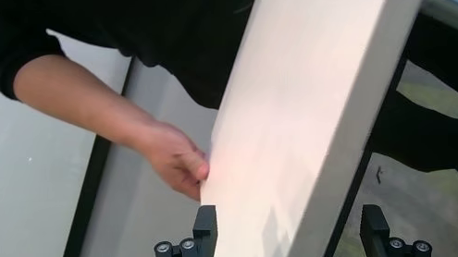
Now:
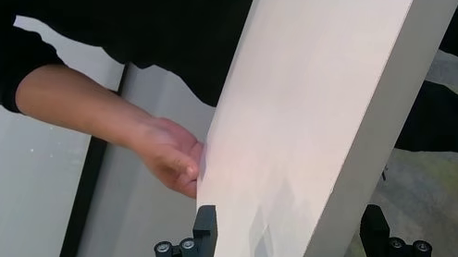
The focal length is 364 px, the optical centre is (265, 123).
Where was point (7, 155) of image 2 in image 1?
[12, 161]
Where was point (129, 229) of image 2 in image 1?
[130, 234]
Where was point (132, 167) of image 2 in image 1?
[134, 173]
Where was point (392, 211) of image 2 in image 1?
[387, 213]
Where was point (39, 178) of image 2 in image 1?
[42, 184]
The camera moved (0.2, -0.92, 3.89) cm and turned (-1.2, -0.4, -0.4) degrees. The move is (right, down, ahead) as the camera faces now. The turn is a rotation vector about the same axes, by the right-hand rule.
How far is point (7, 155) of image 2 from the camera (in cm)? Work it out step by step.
Match in image 1: (12, 161)
Lens distortion: small
Without the rotation = (12, 161) rotated by (1.2, 0.4, 0.4) degrees = (16, 151)
Disparity in x = 16 - 7 = 9 px, too small to triangulate
Estimated depth ≈ 116.5 cm
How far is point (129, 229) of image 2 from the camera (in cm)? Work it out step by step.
Match in image 1: (130, 234)
Lens distortion: small
Without the rotation = (130, 234) rotated by (1.2, 0.4, 0.4) degrees = (133, 225)
Disparity in x = 133 - 129 = 4 px, too small to triangulate
Estimated depth ≈ 133.4 cm
